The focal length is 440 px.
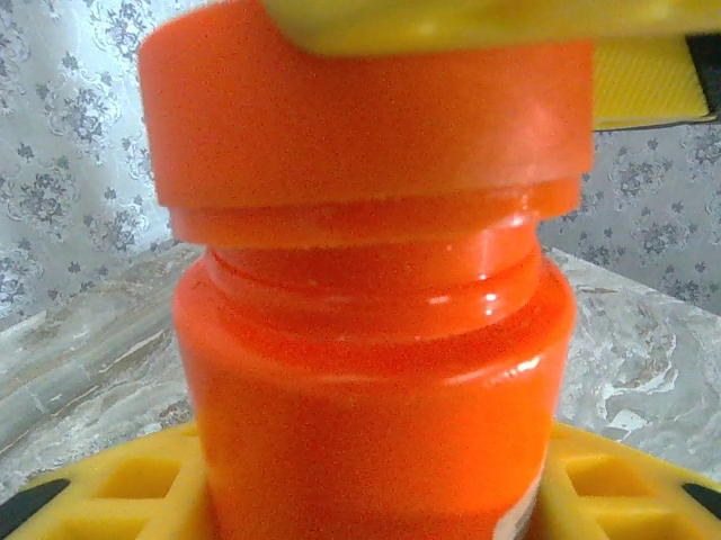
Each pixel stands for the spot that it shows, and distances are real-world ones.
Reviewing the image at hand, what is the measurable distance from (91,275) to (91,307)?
5.8cm

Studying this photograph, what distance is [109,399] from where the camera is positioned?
363 mm

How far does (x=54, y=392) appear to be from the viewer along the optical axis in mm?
363

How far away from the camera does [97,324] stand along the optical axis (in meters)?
0.42

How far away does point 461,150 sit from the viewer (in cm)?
3.9

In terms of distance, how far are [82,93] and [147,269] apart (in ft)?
0.61

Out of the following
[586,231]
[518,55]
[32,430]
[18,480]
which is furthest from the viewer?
[586,231]

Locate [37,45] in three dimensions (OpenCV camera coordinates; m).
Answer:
(-0.271, -0.186, 0.361)

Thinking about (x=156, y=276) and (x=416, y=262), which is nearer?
(x=416, y=262)

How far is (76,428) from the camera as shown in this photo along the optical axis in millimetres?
341

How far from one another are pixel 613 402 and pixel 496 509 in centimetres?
41.8

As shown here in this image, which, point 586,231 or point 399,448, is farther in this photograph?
point 586,231

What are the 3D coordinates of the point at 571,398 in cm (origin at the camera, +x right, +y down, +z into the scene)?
(18.9, 11.8, 40.4)

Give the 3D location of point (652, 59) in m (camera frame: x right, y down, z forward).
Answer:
(0.049, -0.036, 0.075)

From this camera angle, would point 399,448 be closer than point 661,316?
Yes

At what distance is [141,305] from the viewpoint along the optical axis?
0.45 meters

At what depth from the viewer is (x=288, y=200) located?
0.04m

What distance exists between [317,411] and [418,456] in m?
0.01

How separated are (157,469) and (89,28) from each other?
454mm

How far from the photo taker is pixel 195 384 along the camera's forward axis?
0.05 metres

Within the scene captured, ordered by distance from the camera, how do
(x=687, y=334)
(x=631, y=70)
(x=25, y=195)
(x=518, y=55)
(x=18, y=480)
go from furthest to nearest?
(x=687, y=334), (x=25, y=195), (x=18, y=480), (x=631, y=70), (x=518, y=55)

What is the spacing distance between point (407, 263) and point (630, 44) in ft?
0.21

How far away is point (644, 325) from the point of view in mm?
489
